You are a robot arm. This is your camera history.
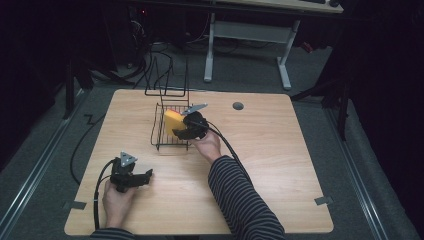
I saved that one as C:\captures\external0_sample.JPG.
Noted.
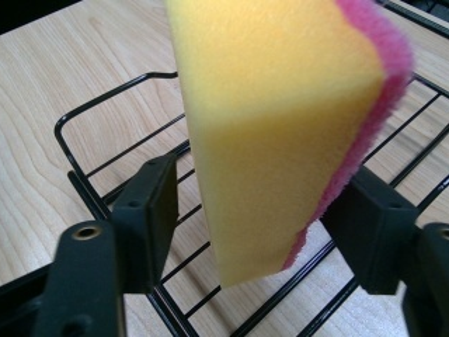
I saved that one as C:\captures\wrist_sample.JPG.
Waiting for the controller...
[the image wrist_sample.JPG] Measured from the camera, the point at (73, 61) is 26 centimeters away.
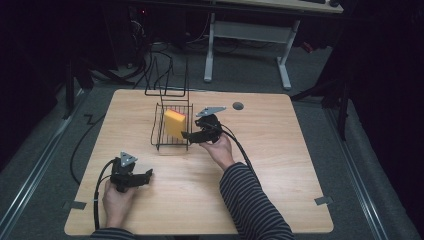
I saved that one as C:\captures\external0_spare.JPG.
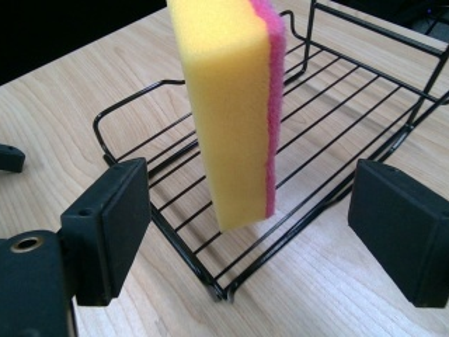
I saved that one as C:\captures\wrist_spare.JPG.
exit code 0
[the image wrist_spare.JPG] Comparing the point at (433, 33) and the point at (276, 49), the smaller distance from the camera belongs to the point at (276, 49).
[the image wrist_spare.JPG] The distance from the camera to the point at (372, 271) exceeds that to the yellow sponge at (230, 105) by 8 centimeters.
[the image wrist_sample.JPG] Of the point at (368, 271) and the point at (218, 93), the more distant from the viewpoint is the point at (368, 271).
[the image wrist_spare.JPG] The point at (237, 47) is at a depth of 8 centimeters.
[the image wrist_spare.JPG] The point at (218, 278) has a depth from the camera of 18 centimeters.
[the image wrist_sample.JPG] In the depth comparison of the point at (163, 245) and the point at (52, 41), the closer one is the point at (163, 245).
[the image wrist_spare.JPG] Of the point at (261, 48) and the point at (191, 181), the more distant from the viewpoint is the point at (191, 181).
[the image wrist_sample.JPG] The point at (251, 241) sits 8 centimeters from the camera.
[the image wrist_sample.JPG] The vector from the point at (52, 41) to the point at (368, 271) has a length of 32 centimeters.
